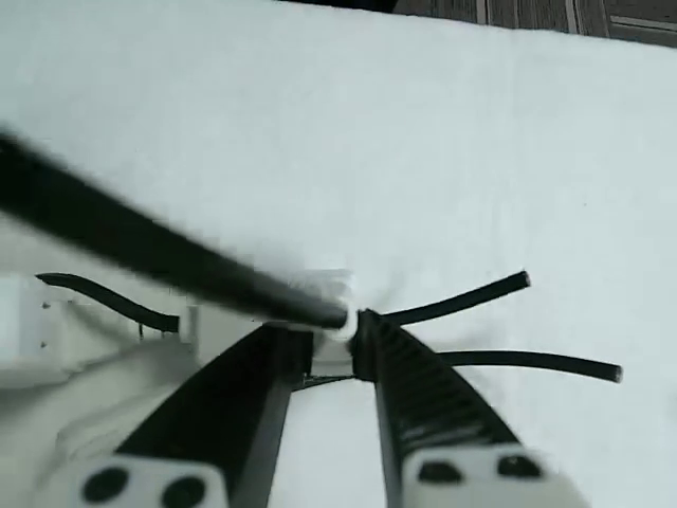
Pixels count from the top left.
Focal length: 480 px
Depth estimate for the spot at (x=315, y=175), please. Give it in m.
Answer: 0.207 meters.
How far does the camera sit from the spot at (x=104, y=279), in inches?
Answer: 7.6 inches.
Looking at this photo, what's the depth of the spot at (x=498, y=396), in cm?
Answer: 18.7 centimeters.
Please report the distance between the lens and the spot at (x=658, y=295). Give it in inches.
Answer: 8.0 inches.
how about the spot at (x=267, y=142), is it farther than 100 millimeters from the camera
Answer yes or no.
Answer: Yes.
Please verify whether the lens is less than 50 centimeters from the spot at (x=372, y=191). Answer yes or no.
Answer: Yes.
